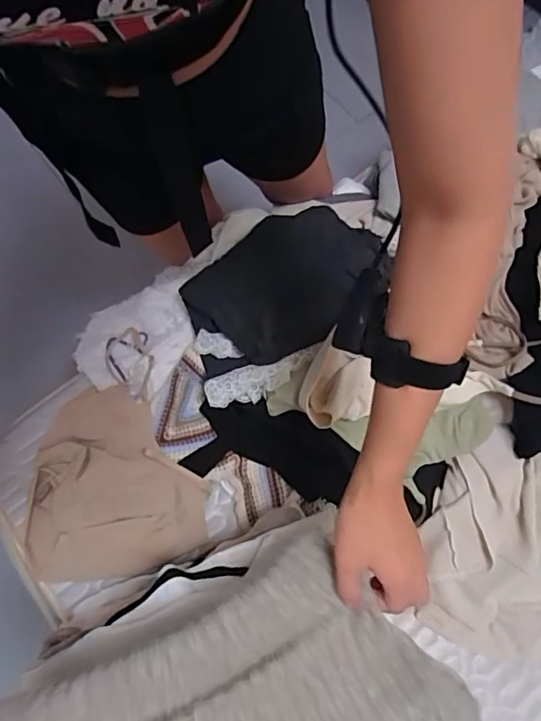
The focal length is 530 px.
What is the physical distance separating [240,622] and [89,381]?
51.3 cm

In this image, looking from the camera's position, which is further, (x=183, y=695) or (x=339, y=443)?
(x=339, y=443)

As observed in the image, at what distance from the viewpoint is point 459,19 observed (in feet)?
0.774

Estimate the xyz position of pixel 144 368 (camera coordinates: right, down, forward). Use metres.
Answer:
(-0.189, 0.012, 0.796)

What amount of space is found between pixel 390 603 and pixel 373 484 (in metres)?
0.111

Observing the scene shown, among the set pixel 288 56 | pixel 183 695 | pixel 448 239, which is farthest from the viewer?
pixel 288 56

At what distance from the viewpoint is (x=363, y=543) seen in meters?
0.414

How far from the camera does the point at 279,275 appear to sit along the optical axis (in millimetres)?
747

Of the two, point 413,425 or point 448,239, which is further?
point 413,425

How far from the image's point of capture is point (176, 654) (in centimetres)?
38.7

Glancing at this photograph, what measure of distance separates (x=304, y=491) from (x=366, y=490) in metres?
0.304

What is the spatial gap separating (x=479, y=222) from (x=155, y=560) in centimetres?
62.3

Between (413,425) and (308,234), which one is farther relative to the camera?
(308,234)

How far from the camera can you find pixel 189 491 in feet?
2.427

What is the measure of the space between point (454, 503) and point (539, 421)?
152mm

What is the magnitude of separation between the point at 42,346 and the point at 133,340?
70.6cm

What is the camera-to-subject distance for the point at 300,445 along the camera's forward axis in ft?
2.289

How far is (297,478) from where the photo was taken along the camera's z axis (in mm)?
702

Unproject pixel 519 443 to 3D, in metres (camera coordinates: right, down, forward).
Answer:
(0.319, 0.107, 0.677)

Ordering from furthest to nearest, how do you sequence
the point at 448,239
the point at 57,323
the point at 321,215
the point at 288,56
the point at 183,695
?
the point at 57,323 > the point at 321,215 > the point at 288,56 > the point at 183,695 > the point at 448,239

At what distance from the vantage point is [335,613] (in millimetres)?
440

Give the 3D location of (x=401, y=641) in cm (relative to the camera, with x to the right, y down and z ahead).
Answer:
(10.6, 22.7, 42.8)

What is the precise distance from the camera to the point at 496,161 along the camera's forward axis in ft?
0.972
